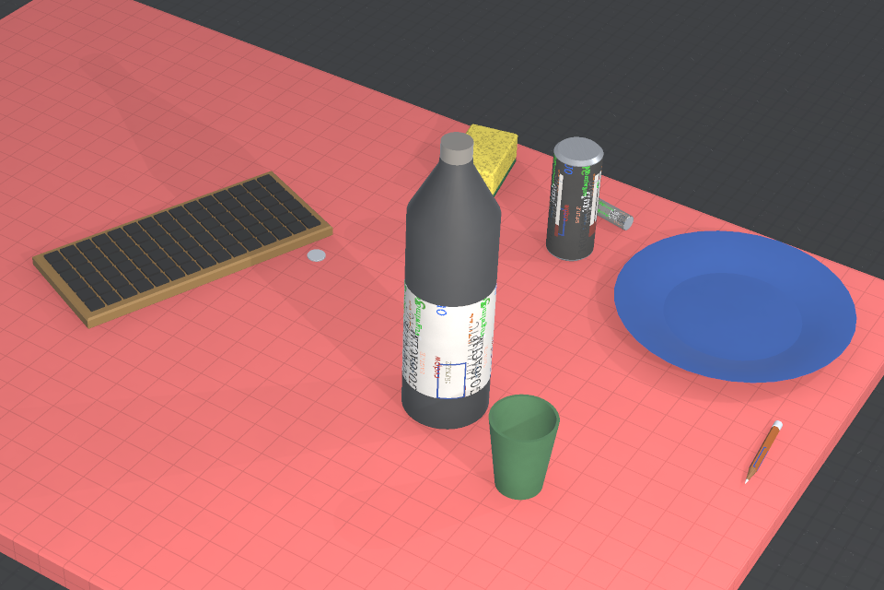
- Of the can @ [574, 198] and the bottle @ [449, 291], which lies nearer to the camera? Use a full sentence.
- Of the bottle @ [449, 291] and the can @ [574, 198], the one nearer the lens is the bottle.
- Find out if the pencil @ [763, 449] is farther than 2.6 ft from the camera
- Yes.
- Could you estimate how far the plate @ [735, 306] is from the camera? Roughly is fine. Use a full sentence.
- Seen from the camera, the plate @ [735, 306] lies at a depth of 7 ft.
- Kindly provide the distance between the bottle @ [449, 291] and the pencil @ [763, 449]. Roughly is fine. Use a full sentence.
- Between the bottle @ [449, 291] and the pencil @ [763, 449], the distance is 1 ft.
- Tell me which of point [424, 322] and point [695, 277] sits nearer to the lens. Use a full sentence.
- Looking at point [424, 322] and point [695, 277], the camera sits closer to point [424, 322].
- Taking 9 ft as the threshold, is point [48, 271] beyond it from the camera?
- No.
- What's the z-distance of point [502, 271] from the camera? Roughly is fine. Use a full sentence.
- From where the picture was taken, point [502, 271] is about 7 ft away.
